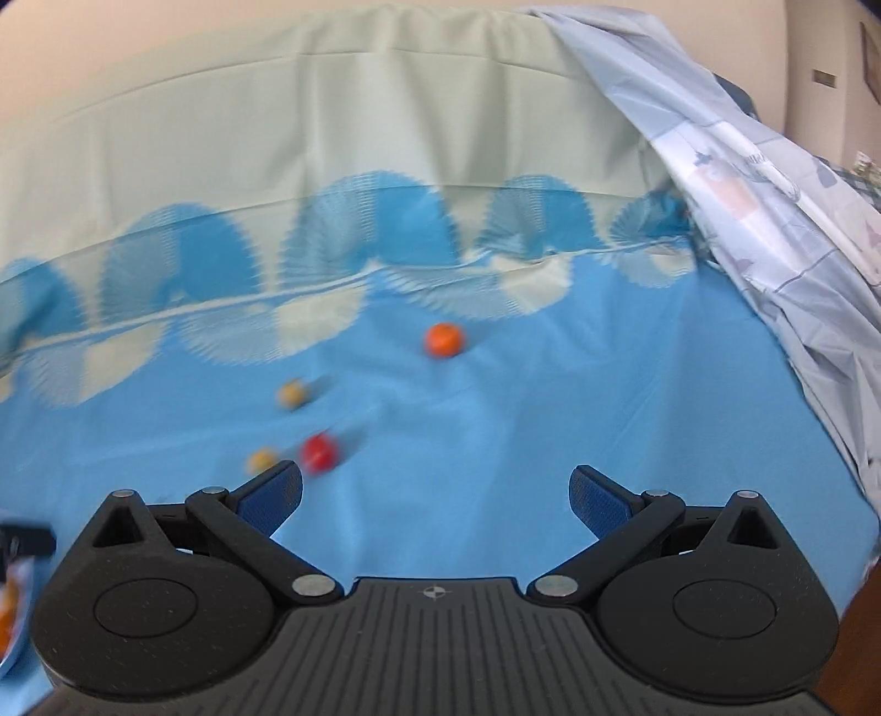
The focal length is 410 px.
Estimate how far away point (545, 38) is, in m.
0.503
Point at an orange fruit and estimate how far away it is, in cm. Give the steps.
Pixel: (442, 340)
Edge pixels: (424, 340), (465, 340)
Span in the image = 465 - 424 = 41 px
True span ≈ 4.2 cm
Distance = focal length × true span / span in the image = 410 × 4.2 / 41 = 42.0 cm
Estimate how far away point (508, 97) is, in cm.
53.0
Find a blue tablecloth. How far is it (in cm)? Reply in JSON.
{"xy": [550, 430], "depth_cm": 34.2}
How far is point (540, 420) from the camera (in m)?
0.351
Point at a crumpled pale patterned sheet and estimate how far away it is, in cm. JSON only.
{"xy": [771, 220], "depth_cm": 44.6}
